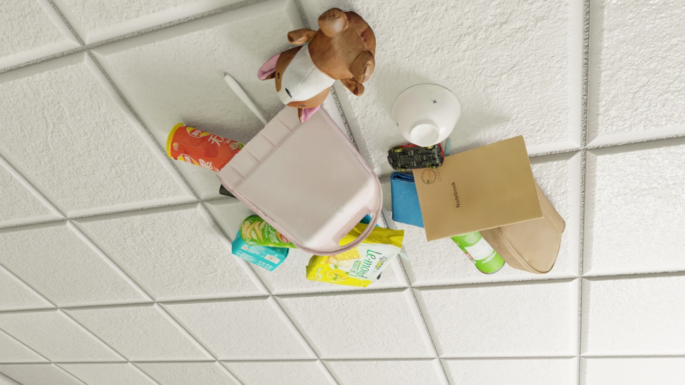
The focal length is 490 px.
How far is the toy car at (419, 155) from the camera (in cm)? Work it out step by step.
Edges: (387, 159), (444, 153)
Actual size across the view ≈ 10.6 cm
Size in the image = √((444 - 387)² + (159 - 153)²) = 57 px
Distance = focal length · actual size / size in the image = 490 · 10.6 / 57 = 91.1 cm
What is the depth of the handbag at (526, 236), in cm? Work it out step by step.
Edges: (505, 261), (558, 213)
Actual size across the view ≈ 13.9 cm
Size in the image = √((558 - 505)² + (261 - 213)²) = 72 px
Distance = focal length · actual size / size in the image = 490 · 13.9 / 72 = 94.6 cm
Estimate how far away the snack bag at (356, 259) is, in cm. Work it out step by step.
Edges: (306, 277), (404, 232)
Actual size across the view ≈ 23.6 cm
Size in the image = √((404 - 306)² + (277 - 232)²) = 108 px
Distance = focal length · actual size / size in the image = 490 · 23.6 / 108 = 107.1 cm
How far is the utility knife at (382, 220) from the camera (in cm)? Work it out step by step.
Edges: (362, 218), (410, 259)
Actual size across the view ≈ 14.2 cm
Size in the image = √((410 - 362)² + (259 - 218)²) = 63 px
Distance = focal length · actual size / size in the image = 490 · 14.2 / 63 = 110.4 cm
